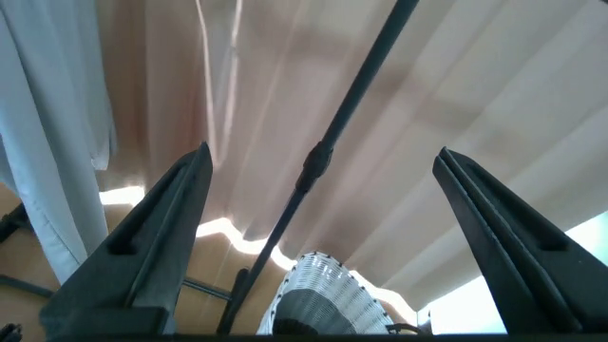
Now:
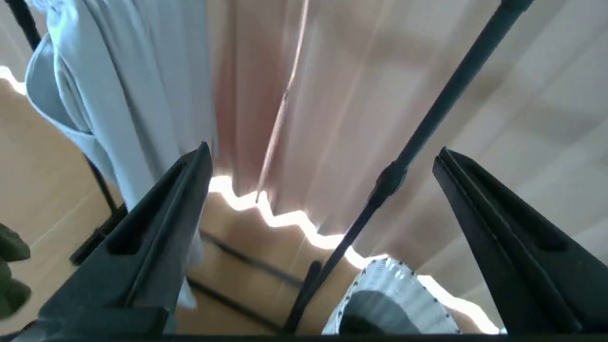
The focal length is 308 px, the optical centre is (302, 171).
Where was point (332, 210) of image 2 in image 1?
[257, 213]
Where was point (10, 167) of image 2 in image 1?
out of view
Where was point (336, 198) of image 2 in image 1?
[261, 200]
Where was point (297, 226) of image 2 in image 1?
[222, 234]
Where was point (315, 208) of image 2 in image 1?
[240, 213]
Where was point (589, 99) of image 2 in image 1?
[471, 95]
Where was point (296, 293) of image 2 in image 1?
[224, 304]
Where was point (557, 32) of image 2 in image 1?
[445, 36]
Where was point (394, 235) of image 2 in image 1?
[319, 233]
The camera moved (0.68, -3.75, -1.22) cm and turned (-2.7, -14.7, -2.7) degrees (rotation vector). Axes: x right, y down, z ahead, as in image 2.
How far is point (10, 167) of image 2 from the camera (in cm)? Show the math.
Same point in image 1: out of view, so can't triangulate
Estimated depth ≈ 106.3 cm
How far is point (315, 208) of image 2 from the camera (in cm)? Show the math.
Same point in image 1: (240, 213)
Lens distortion: small
Corrected for the turn = (240, 213) rotated by (2.7, 14.7, 2.7) degrees = (318, 197)
Parallax in y = 197 − 208 = -11 px
Pixels from centre = 197 − 171 = 26 px
Depth = (focal length × move down − pixels from centre × move ahead) ÷ parallax = (308 × (-3.75) − 26 × (-1.22)) ÷ (-11) = (-1155 − (-31.72)) ÷ (-11) = -1123.28 ÷ (-11) = 102.1 cm
